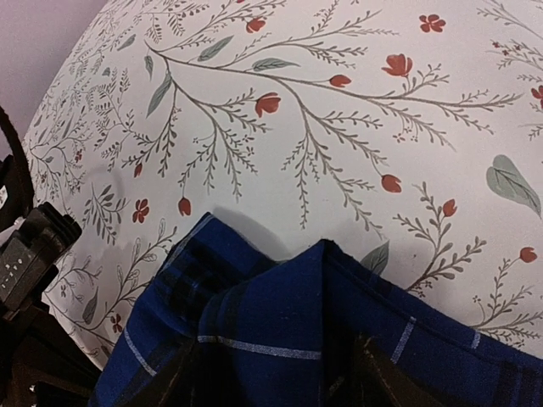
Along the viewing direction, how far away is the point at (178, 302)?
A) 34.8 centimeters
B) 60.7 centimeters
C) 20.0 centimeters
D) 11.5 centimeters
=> D
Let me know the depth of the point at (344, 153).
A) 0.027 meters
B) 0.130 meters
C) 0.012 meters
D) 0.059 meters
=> B
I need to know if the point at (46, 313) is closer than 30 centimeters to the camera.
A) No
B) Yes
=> B
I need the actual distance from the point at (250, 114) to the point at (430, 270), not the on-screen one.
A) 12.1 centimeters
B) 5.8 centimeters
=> A
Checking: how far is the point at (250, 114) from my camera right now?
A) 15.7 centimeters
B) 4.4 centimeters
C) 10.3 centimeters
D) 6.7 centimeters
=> A
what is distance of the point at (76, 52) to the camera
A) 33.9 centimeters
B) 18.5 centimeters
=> A
